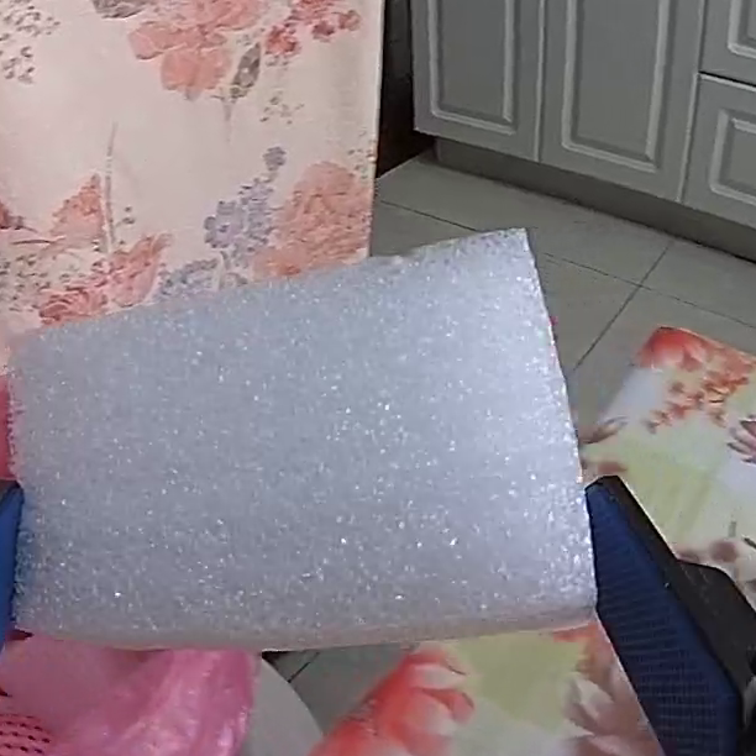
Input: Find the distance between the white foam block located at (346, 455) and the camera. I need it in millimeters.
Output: It's 102 mm away.
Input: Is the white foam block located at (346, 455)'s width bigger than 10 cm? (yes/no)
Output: no
